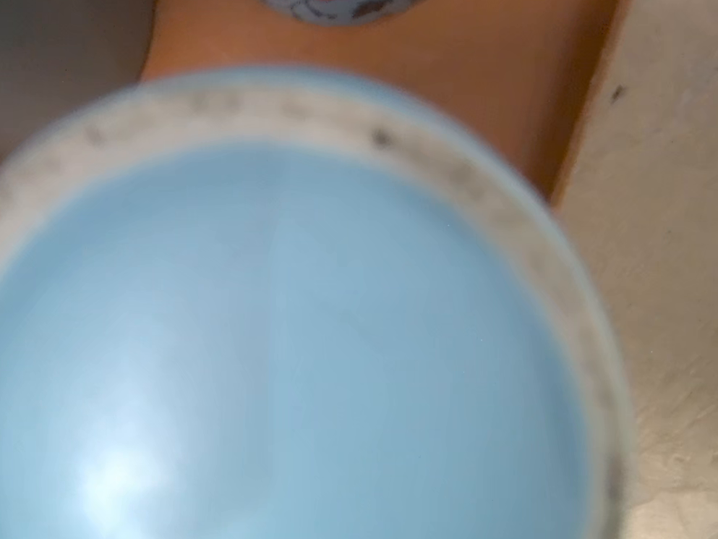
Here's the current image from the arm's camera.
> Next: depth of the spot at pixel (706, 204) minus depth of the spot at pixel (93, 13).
~3.7 centimetres
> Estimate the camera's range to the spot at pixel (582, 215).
~14.2 centimetres
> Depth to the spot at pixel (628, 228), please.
~14.2 centimetres
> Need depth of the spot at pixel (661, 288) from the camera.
~14.4 centimetres
